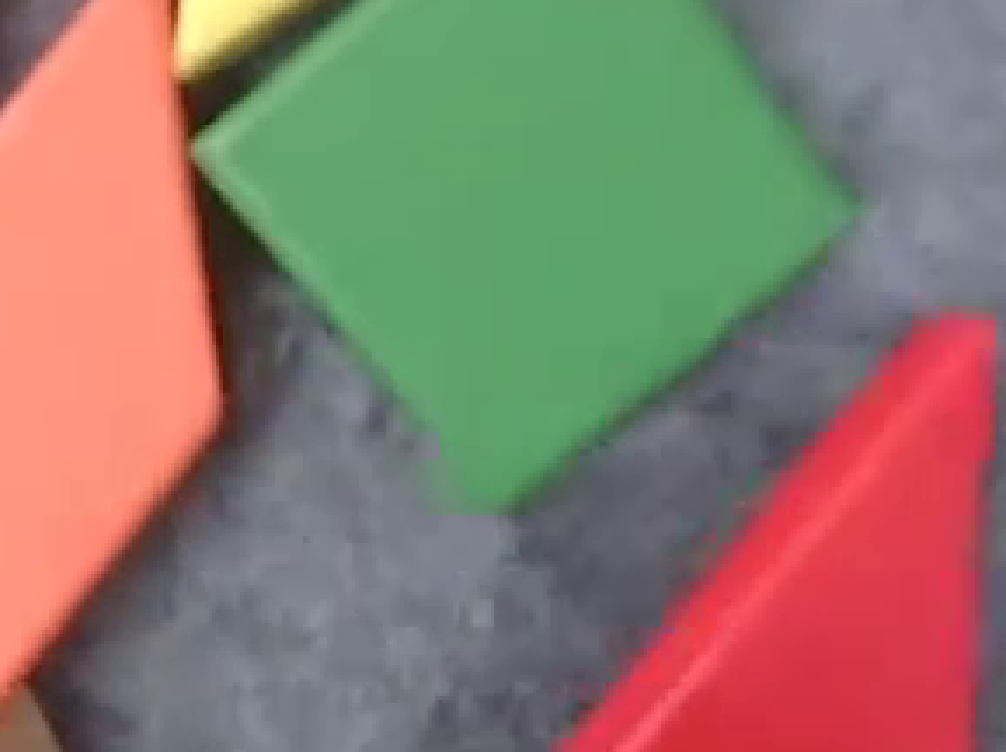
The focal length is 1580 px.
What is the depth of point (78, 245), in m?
0.12
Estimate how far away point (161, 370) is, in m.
0.12
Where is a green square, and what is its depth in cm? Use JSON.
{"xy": [530, 172], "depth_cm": 11.5}
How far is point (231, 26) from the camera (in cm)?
11.3
